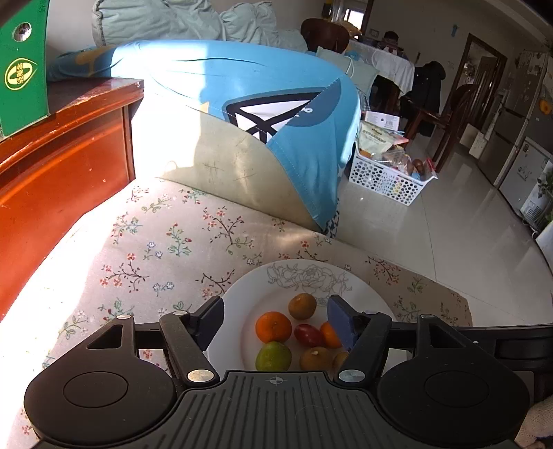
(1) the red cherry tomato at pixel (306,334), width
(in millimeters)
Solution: 20mm
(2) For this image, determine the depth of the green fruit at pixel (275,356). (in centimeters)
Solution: 19.6cm
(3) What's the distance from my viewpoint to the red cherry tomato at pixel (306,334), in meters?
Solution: 0.224m
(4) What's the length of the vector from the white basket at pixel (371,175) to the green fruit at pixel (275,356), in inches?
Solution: 43.2in
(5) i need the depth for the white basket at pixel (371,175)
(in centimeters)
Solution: 112.1cm
